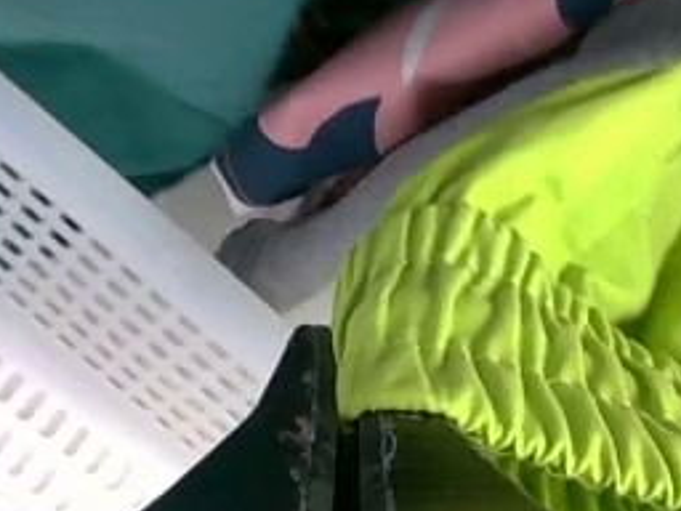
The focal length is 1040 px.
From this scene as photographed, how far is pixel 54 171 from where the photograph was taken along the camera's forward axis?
0.26 metres

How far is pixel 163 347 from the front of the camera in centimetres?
29.6

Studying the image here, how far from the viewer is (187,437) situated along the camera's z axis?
34.0cm

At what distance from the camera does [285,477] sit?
9.0cm

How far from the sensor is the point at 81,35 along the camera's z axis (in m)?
0.23

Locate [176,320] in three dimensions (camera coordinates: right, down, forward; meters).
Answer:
(-0.044, 0.017, 0.280)

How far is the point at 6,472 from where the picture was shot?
0.34 m

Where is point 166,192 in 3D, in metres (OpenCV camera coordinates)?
(-0.050, -0.018, 0.301)

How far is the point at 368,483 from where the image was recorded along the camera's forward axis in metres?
0.09

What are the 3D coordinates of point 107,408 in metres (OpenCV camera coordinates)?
(-0.077, 0.050, 0.347)

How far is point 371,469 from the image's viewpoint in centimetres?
9.2

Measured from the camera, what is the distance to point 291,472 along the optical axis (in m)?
0.09
